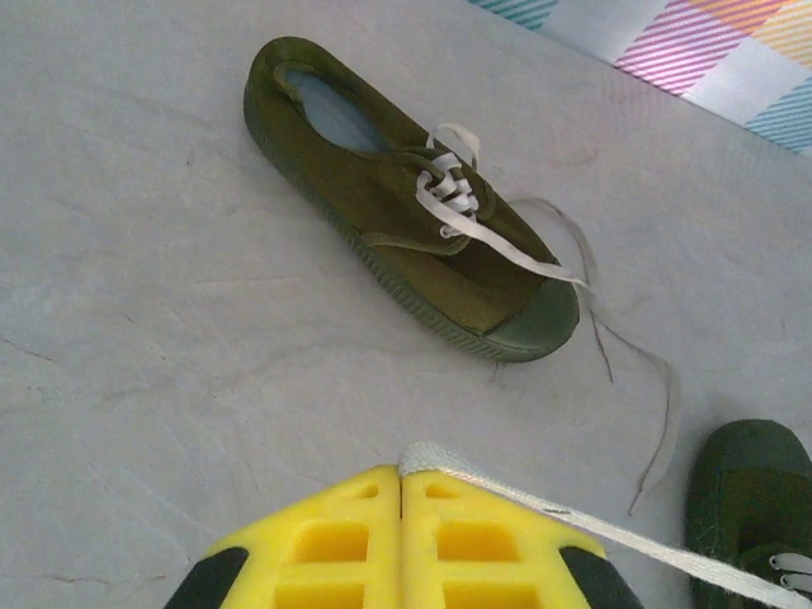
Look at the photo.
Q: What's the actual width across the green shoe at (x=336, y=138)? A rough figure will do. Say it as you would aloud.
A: Eighty millimetres
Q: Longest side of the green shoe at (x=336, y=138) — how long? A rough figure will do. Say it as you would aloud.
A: Two hundred fifty-three millimetres
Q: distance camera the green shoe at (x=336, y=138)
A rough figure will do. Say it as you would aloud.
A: Three hundred nine millimetres
